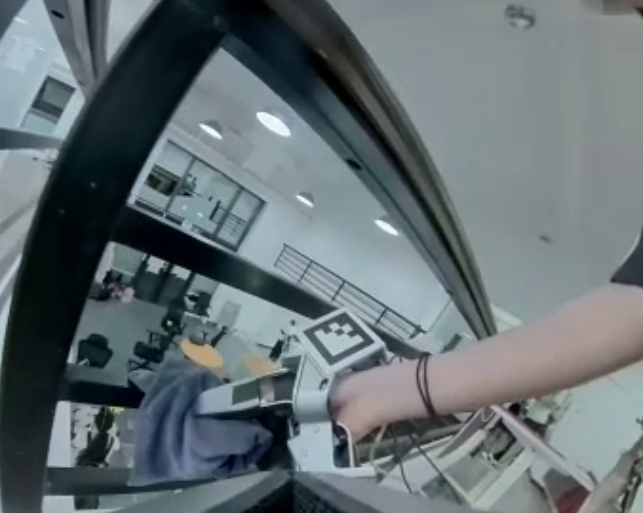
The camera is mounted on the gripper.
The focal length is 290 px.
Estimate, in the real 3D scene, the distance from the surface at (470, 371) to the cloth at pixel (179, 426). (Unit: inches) That's roughly 11.2 in.
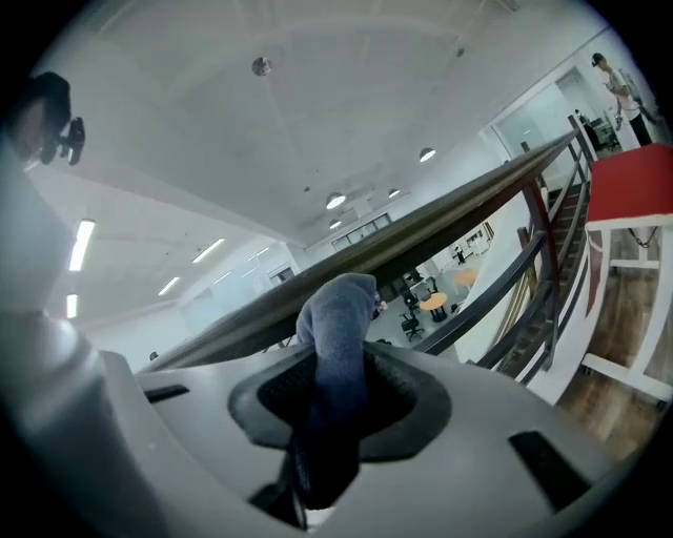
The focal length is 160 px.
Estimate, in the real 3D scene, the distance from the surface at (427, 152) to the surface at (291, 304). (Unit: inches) That's roughly 222.7 in.
